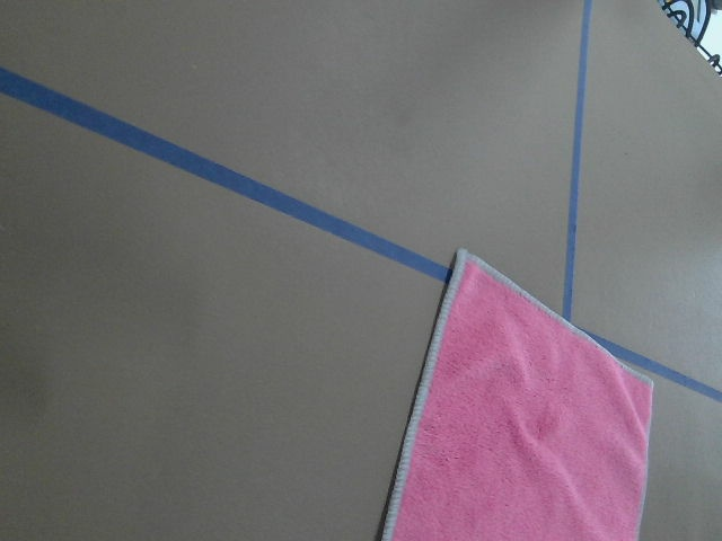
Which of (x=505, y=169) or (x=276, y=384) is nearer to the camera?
(x=276, y=384)

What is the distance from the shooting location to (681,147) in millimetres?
546

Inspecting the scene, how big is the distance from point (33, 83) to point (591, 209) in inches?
15.24

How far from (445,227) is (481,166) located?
0.059 metres

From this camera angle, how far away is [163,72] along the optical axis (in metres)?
0.234

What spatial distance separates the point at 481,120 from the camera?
35.9 cm

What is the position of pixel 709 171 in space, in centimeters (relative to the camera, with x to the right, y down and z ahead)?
(38.6, -11.2, 57.8)

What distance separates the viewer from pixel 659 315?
1.535ft

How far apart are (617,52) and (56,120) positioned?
48.5 cm

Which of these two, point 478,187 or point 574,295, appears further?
point 574,295

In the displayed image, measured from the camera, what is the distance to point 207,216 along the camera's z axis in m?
0.236

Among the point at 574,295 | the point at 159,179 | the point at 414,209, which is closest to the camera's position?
the point at 159,179

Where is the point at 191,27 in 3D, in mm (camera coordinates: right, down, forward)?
(-80, -115, 245)

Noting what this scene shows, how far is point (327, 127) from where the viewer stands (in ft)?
0.929

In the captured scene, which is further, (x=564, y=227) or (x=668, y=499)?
(x=668, y=499)

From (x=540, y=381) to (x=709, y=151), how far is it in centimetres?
41.6

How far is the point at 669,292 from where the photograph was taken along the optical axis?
0.485 m

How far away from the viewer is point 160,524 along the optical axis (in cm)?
20.8

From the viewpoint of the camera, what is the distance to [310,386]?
0.255 m

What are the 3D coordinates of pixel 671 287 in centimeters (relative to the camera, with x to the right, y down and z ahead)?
(29.0, 1.4, 48.8)

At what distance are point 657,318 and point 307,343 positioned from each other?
35.6 cm

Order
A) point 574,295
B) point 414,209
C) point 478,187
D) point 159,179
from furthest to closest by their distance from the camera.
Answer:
point 574,295 > point 478,187 > point 414,209 > point 159,179

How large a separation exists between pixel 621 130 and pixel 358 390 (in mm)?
366
